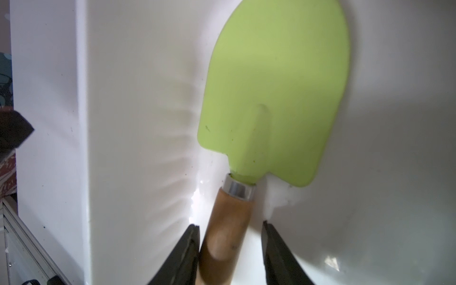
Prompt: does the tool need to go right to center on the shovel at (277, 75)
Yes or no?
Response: yes

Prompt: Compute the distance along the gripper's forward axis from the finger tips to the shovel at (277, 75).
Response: 22 millimeters

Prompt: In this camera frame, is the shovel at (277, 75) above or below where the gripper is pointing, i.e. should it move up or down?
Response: up

